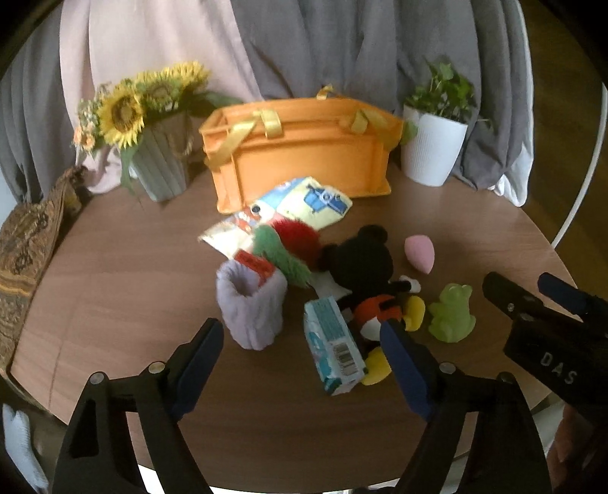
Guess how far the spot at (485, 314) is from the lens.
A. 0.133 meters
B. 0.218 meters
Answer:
B.
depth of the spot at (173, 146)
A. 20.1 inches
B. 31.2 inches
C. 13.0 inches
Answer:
C.
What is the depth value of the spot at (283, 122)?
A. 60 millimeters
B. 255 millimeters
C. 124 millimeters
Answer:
B.
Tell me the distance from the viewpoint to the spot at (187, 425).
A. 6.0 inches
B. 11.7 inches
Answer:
A.
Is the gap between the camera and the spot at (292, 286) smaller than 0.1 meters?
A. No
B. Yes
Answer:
A.
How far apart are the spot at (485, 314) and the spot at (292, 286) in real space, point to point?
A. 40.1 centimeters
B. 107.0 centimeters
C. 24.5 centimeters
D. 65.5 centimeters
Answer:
C.
